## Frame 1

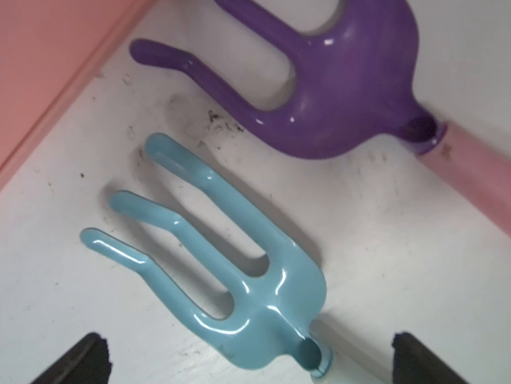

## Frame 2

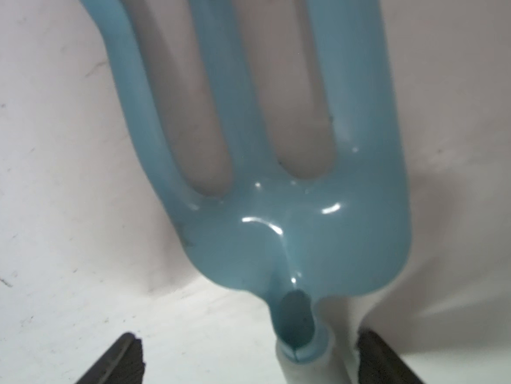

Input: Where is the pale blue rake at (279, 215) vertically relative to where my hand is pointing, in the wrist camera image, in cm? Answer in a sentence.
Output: You need 4.6 centimeters up.
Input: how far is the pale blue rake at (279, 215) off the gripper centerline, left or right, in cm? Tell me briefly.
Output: Around 0.8 centimeters right.
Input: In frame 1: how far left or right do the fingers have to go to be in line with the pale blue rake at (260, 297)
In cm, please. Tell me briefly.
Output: Around 0.6 centimeters right.
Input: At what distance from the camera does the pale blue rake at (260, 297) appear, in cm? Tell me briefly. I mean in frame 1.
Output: Roughly 13.8 centimeters from the viewpoint.
